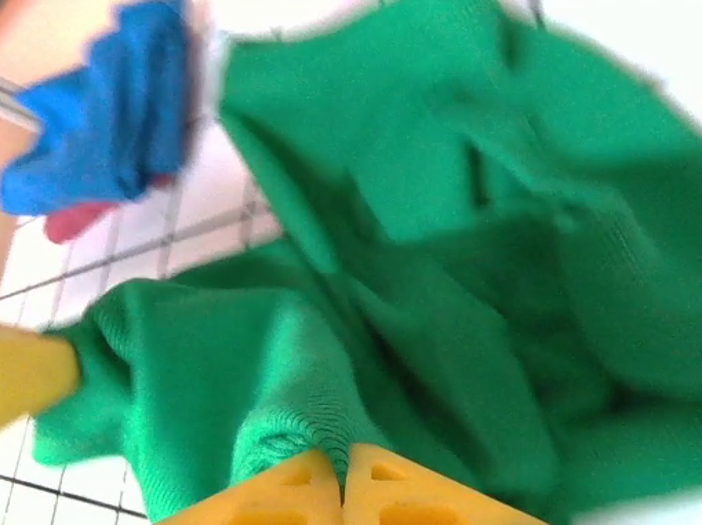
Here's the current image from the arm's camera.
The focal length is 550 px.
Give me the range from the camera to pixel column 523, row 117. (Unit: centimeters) 23.9 cm.
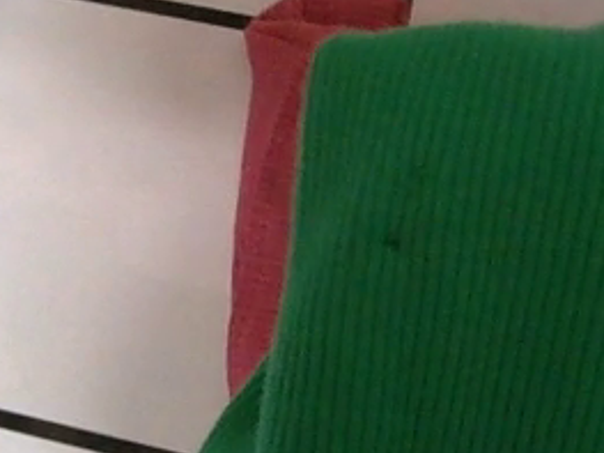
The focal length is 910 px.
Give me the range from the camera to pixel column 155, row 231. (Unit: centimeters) 20.3 cm.
